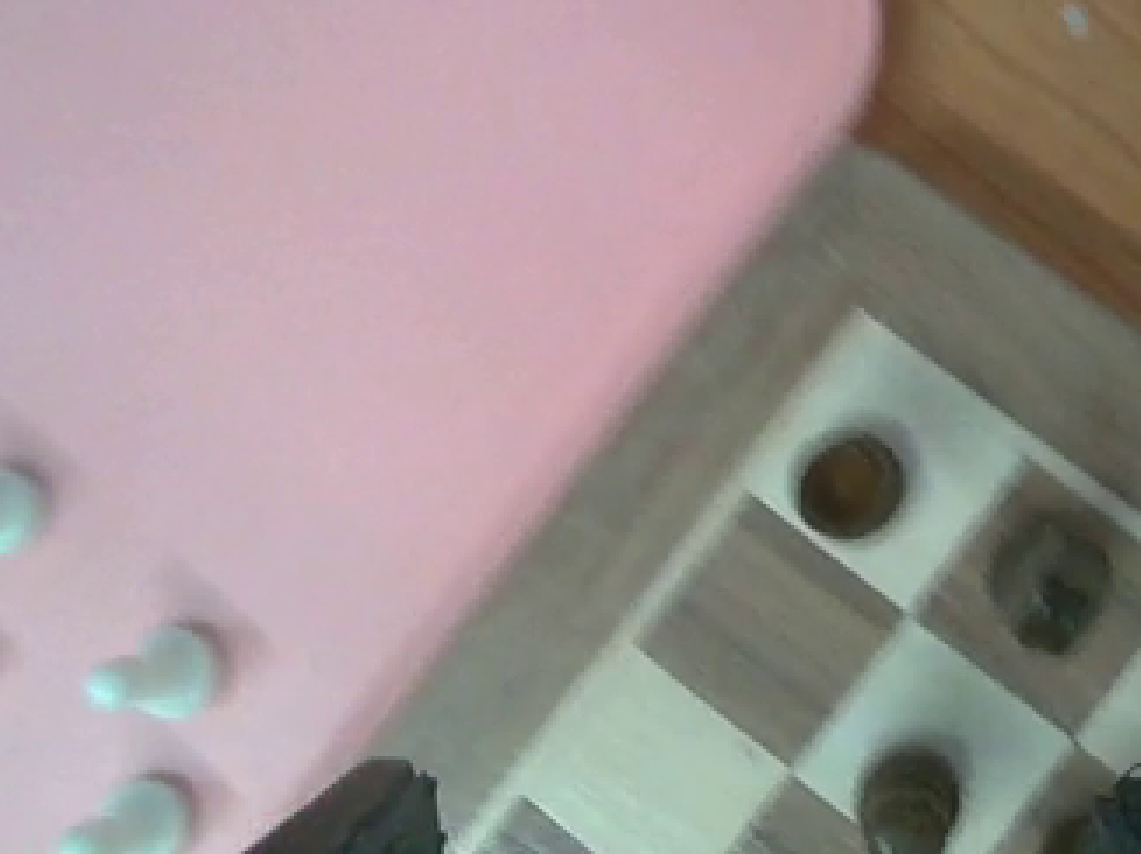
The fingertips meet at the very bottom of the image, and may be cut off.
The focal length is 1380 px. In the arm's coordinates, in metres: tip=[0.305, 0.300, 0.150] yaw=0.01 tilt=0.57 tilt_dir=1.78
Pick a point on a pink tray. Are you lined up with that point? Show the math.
Pink tray: at (313, 64)
Going straight down, the gripper lands at: (869, 663)
Offset right in the picture ~ -0.104 m
Offset up in the picture ~ 0.104 m
Picture right, in the arm's axes = (cos(yaw), sin(yaw)) = (cos(0.01), sin(0.01)) = (1.000, 0.010)
Picture up, in the arm's axes = (-sin(yaw), cos(yaw)) = (-0.010, 1.000)
Move = offset right * picture right + offset up * picture up = -0.104 * (1.000, 0.010) + 0.104 * (-0.010, 1.000) = (-0.105, 0.103) m
Goal = tip + move = (0.305, 0.300) + (-0.105, 0.103) = (0.200, 0.403) m
Distance to move = sqrt((-0.105)**2 + 0.103**2) = 0.147 m
Lined up (within 0.02 m)? 0.147 >= 0.02, so no
